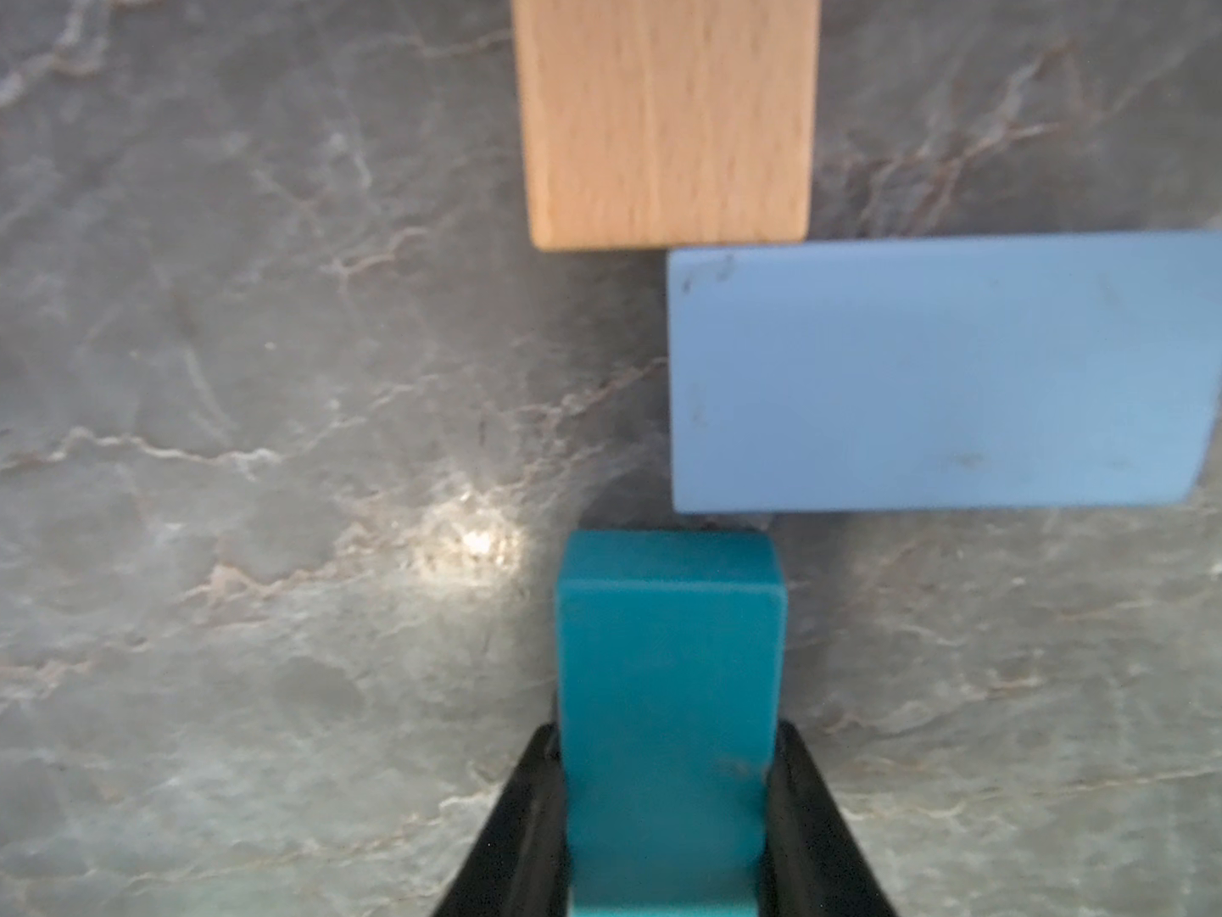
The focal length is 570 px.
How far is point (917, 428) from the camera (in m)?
0.065
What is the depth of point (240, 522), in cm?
8.8
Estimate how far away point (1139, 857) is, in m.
0.103
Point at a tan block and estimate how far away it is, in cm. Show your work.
Position in the image: (665, 93)
Opposite edges: (520, 97), (815, 97)
Size in the image = 815 − 520 = 295 px
True size ≈ 2.9 cm
Distance from the camera = focal length × true size / size in the image = 570 × 2.9 / 295 = 5.6 cm
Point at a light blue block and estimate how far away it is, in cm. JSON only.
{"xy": [937, 374], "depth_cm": 6.3}
